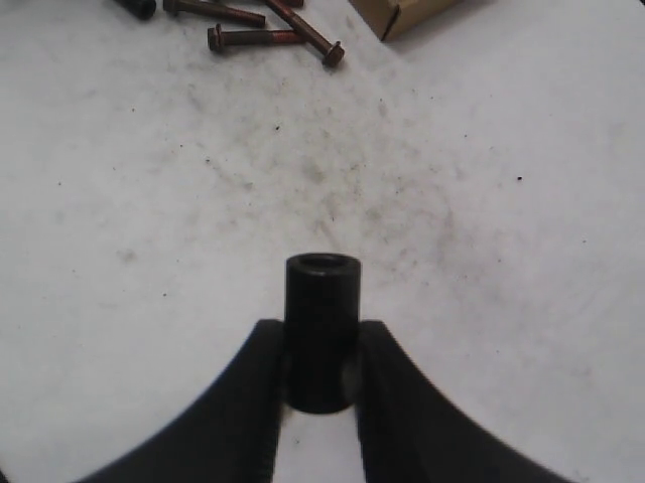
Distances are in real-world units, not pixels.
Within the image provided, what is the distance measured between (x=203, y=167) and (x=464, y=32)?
0.779 ft

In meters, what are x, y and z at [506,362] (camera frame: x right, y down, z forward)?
(0.120, 0.094, 0.326)

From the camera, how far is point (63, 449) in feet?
0.91

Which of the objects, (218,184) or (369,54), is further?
(369,54)

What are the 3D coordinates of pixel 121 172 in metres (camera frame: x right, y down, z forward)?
(-0.134, -0.031, 0.328)

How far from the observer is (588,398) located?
0.33 m

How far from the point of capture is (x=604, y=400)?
1.073 ft

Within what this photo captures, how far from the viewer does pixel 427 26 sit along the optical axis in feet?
1.31

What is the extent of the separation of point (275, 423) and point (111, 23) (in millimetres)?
347

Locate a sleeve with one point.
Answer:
[323,303]

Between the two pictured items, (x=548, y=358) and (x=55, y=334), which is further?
(x=548, y=358)

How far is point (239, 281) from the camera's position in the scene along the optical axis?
318 mm

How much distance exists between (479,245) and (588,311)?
87 mm

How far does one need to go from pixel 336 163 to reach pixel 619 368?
0.24 metres

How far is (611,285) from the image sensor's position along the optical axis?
0.35m

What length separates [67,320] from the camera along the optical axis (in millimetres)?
297

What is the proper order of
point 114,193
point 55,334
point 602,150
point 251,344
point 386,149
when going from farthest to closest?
point 602,150
point 386,149
point 114,193
point 55,334
point 251,344

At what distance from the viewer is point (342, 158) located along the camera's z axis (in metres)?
0.35
